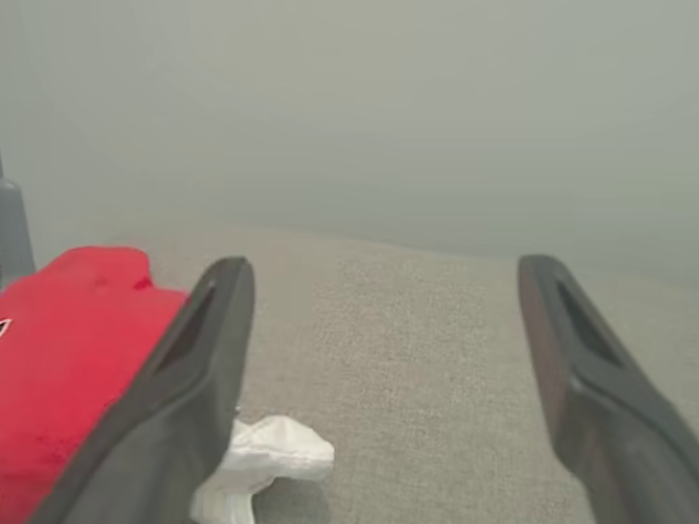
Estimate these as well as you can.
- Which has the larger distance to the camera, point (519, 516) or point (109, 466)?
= point (519, 516)
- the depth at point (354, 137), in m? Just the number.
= 0.810
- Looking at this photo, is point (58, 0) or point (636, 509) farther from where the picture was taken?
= point (58, 0)
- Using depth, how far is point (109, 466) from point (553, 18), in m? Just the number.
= 0.736
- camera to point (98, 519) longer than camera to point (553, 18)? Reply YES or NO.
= NO.
